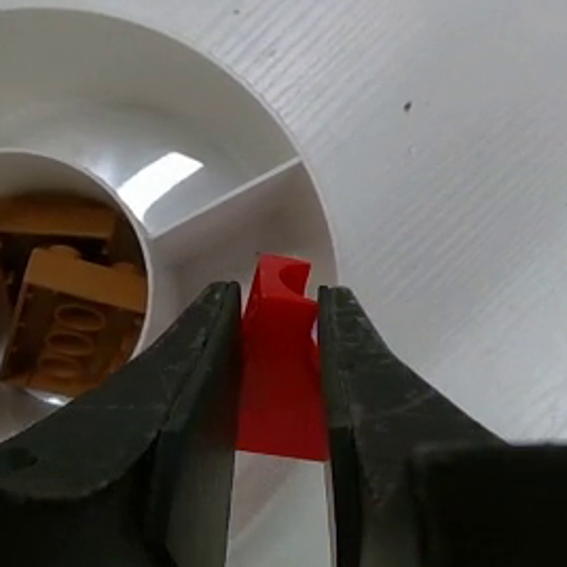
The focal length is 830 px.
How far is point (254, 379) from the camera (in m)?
0.14
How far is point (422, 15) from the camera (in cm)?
31.7
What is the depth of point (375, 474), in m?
0.07
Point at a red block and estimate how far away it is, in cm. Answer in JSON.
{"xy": [282, 422], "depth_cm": 14.6}
